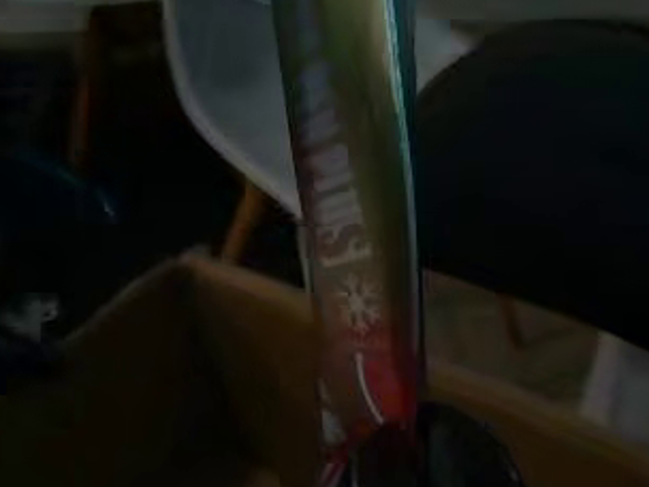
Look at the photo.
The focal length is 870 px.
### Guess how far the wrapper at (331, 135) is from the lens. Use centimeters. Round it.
Somewhere near 12 cm.

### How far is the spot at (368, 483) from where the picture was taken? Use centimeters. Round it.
Roughly 8 cm from the viewpoint.

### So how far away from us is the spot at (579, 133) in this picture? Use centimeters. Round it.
Somewhere near 44 cm.

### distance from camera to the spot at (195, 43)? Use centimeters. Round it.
Somewhere near 88 cm.

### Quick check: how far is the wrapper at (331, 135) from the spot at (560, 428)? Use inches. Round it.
Around 11 in.

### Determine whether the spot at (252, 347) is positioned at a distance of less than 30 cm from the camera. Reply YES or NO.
NO

